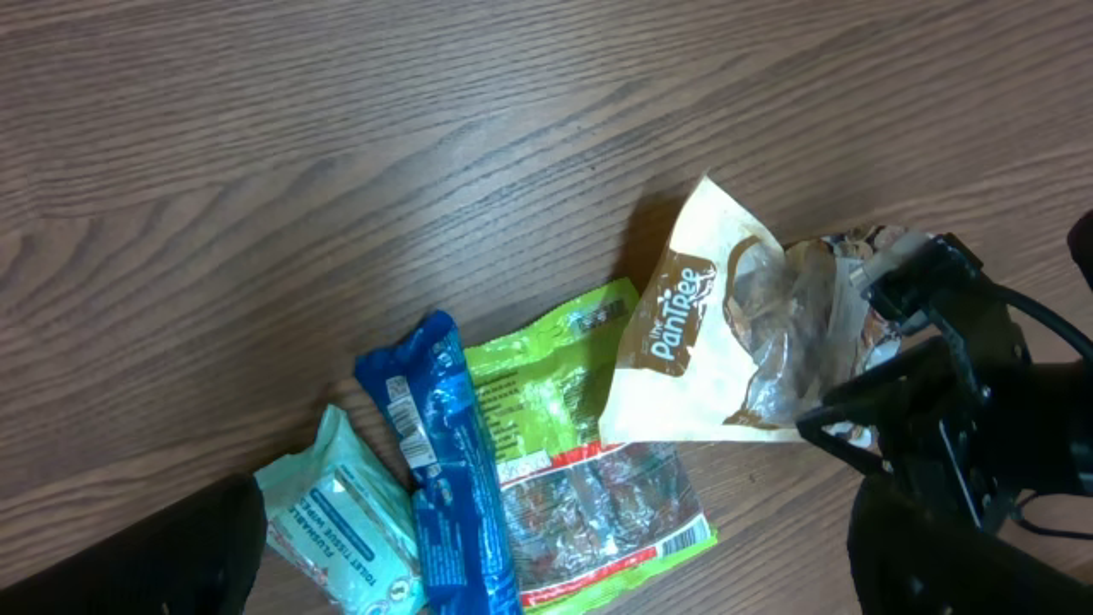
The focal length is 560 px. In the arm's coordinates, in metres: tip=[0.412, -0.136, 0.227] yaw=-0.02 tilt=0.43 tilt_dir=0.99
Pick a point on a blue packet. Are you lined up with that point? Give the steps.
Blue packet: pixel (412, 374)
Spot straight below the gripper: (455, 337)
Error right in the picture ≈ -0.023 m
Error up in the picture ≈ -0.018 m
Picture right, in the arm's axes = (cos(yaw), sin(yaw)) = (cos(-0.02), sin(-0.02)) = (1.000, -0.020)
Picture up, in the arm's axes = (-sin(yaw), cos(yaw)) = (0.020, 1.000)
Move = error right × picture right + error up × picture up = -0.023 × (1.000, -0.020) + (-0.018) × (0.020, 1.000) = (-0.023, -0.018) m
Target = tip + move = (0.412, -0.136) + (-0.023, -0.018) = (0.389, -0.154) m
Length of the move = √((-0.023)² + (-0.018)²) = 0.029 m
Lined up (within 0.02 m)? 0.029 ≥ 0.02, so no
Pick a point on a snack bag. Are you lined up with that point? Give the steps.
Snack bag: pixel (339, 530)
Spot straight below the gripper: (455, 337)
Error right in the picture ≈ -0.061 m
Error up in the picture ≈ -0.097 m
Picture right, in the arm's axes = (cos(yaw), sin(yaw)) = (cos(-0.02), sin(-0.02)) = (1.000, -0.020)
Picture up, in the arm's axes = (-sin(yaw), cos(yaw)) = (0.020, 1.000)
Move = error right × picture right + error up × picture up = -0.061 × (1.000, -0.020) + (-0.097) × (0.020, 1.000) = (-0.063, -0.096) m
Target = tip + move = (0.412, -0.136) + (-0.063, -0.096) = (0.349, -0.232) m
Length of the move = √((-0.063)² + (-0.096)²) = 0.115 m
Lined up (within 0.02 m)? 0.115 ≥ 0.02, so no
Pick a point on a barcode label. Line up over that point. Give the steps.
Barcode label: pixel (692, 535)
Spot straight below the gripper: (455, 337)
Error right in the picture ≈ 0.143 m
Error up in the picture ≈ -0.128 m
Picture right, in the arm's axes = (cos(yaw), sin(yaw)) = (cos(-0.02), sin(-0.02)) = (1.000, -0.020)
Picture up, in the arm's axes = (-sin(yaw), cos(yaw)) = (0.020, 1.000)
Move = error right × picture right + error up × picture up = 0.143 × (1.000, -0.020) + (-0.128) × (0.020, 1.000) = (0.140, -0.131) m
Target = tip + move = (0.412, -0.136) + (0.140, -0.131) = (0.552, -0.267) m
Length of the move = √(0.140² + (-0.131)²) = 0.192 m
Already lined up (within 0.02 m)? 0.192 ≥ 0.02, so no
